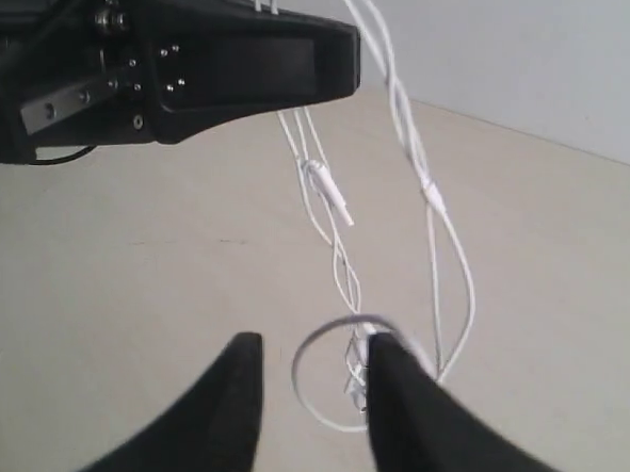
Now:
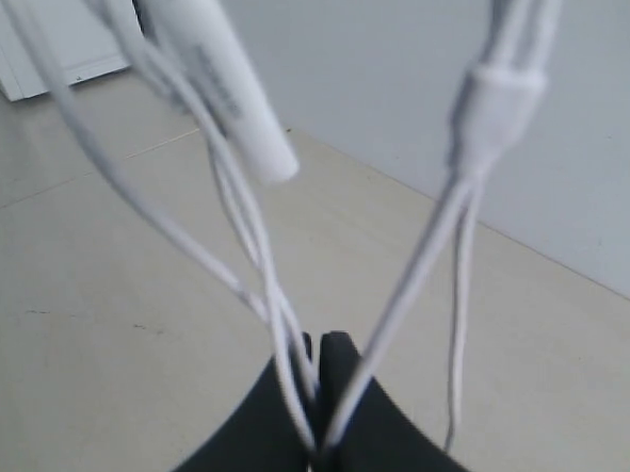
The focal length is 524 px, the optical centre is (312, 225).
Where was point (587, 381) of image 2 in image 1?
[589, 228]
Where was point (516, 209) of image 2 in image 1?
[521, 108]
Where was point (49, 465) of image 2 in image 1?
[189, 341]
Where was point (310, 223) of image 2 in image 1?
[347, 147]
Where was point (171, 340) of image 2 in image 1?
[256, 248]
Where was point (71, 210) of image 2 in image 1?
[140, 166]
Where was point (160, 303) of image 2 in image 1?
[239, 224]
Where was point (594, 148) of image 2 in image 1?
[579, 45]
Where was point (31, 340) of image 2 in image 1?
[143, 264]
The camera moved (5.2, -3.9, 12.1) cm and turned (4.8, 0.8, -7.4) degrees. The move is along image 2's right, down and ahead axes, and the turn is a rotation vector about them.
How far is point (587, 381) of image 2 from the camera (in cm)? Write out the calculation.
Same point in image 1: (589, 228)
Lens distortion: small
Corrected for the turn = (589, 228) rotated by (-4.8, -0.8, 7.4) degrees = (576, 307)
Parallax in y = 307 - 381 = -74 px
Pixels from centre = 307 - 225 = 82 px
Depth = (focal length × move down - pixels from centre × move ahead) / parallax = (524 × (-3.9) - 82 × 12.1) / (-74) = (-2043.6 - 992.2) / (-74) = -3035.8 / (-74) = 41.0 cm
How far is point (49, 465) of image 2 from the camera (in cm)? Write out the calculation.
Same point in image 1: (189, 341)
Lens distortion: small
Corrected for the turn = (189, 341) rotated by (-4.8, -0.8, 7.4) degrees = (161, 371)
Parallax in x = 161 - 49 = 112 px
Pixels from centre = 161 - 312 = -151 px
Depth = (focal length × move right - pixels from centre × move ahead) / parallax = (524 × 5.2 - (-151) × 12.1) / 112 = (2724.8 - (-1827.1)) / 112 = 4551.9 / 112 = 40.6 cm
